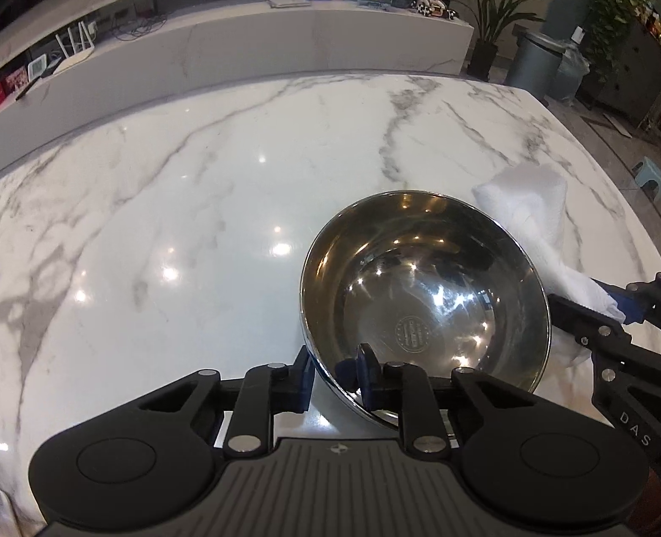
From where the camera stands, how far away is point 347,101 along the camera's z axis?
0.35 metres

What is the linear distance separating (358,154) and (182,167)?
173mm

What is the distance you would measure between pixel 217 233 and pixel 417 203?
15.4 centimetres

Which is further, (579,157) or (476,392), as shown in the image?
(579,157)

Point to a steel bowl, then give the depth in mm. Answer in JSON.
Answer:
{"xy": [424, 303], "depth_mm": 173}

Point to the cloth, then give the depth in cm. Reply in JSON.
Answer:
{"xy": [538, 215], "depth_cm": 16.3}

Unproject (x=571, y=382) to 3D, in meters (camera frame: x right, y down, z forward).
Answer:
(0.195, 0.091, 0.188)

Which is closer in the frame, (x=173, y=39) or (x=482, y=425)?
(x=482, y=425)

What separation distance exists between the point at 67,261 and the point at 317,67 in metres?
1.32

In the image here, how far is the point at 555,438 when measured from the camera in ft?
0.17

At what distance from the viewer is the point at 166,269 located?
8.54 inches

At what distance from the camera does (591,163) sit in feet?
1.19

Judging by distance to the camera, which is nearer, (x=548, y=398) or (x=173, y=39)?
(x=548, y=398)

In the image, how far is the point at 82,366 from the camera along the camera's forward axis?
0.17 meters

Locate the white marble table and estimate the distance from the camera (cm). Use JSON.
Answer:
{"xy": [183, 206], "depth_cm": 24.8}

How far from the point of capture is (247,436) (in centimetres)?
6.1

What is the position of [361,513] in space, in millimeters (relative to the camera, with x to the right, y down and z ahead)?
(5, 41, 41)

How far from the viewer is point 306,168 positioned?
0.915 ft

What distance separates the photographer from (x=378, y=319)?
0.17 m

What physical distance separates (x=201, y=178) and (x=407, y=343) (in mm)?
228
